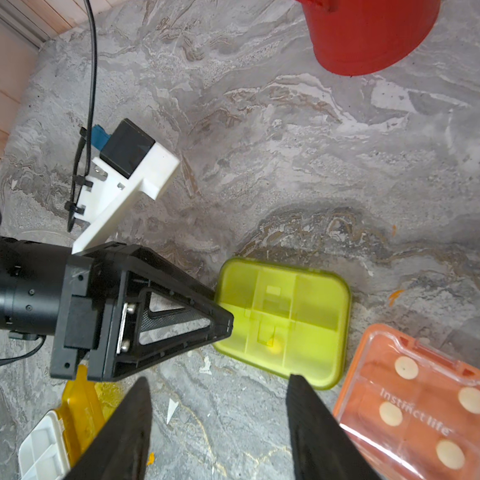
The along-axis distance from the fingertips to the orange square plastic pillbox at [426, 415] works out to 32 mm.
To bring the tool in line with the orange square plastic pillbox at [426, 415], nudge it right.
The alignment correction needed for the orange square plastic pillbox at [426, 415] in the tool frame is 109 mm to the right and 61 mm down.
